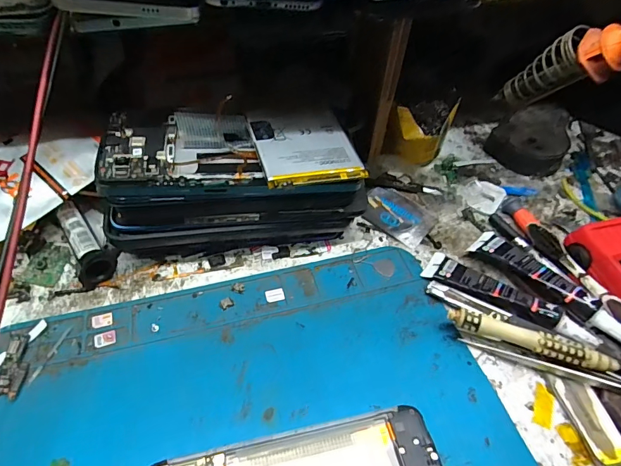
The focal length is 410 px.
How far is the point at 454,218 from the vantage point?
340mm

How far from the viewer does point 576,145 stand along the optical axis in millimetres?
415

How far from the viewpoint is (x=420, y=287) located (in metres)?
0.289

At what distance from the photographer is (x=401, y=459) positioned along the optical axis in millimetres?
215

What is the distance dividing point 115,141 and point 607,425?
330 mm

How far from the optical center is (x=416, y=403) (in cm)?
24.0

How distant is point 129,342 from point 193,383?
5.1 cm

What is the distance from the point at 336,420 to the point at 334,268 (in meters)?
0.104

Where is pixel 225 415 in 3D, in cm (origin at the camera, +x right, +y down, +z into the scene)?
(-4.8, 10.2, 22.8)

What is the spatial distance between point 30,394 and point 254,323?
13.4 centimetres

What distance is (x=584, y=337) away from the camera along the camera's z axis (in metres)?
0.257

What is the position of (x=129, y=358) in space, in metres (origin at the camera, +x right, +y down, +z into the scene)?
(-0.111, 0.077, 0.245)

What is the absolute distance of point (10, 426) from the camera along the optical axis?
217 millimetres

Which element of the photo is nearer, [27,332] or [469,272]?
[27,332]

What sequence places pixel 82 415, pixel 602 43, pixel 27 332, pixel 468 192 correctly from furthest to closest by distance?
pixel 468 192, pixel 602 43, pixel 27 332, pixel 82 415

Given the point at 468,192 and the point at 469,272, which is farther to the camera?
the point at 468,192

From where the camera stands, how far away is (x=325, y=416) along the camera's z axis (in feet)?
0.761

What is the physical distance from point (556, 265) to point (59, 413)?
0.332 metres

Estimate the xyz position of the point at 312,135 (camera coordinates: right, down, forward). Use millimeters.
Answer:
(1, -64, 268)

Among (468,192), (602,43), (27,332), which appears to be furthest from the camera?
(468,192)

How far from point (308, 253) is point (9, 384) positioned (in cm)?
20.3

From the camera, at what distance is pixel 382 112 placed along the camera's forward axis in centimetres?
33.0

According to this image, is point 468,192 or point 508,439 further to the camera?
point 468,192
